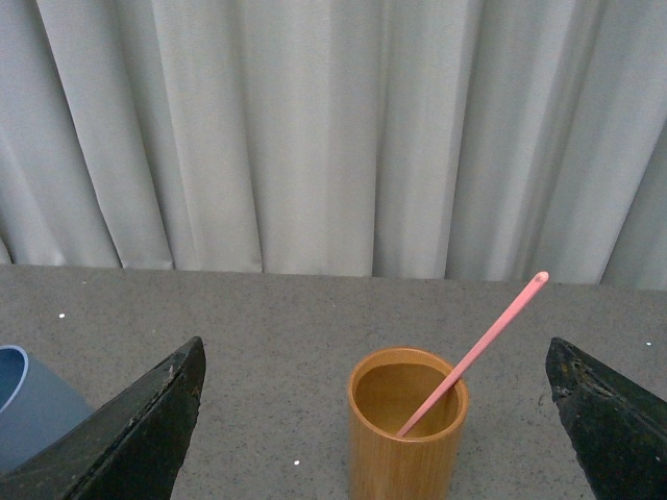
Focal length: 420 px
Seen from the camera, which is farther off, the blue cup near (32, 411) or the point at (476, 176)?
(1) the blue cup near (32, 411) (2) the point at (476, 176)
2
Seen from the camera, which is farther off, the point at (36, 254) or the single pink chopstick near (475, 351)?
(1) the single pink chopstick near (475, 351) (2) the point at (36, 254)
2
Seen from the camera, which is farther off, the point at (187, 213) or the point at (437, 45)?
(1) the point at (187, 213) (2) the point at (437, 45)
1
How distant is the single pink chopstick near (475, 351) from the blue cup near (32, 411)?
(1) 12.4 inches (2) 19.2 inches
1
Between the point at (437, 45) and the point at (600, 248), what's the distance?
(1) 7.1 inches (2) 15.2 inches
2
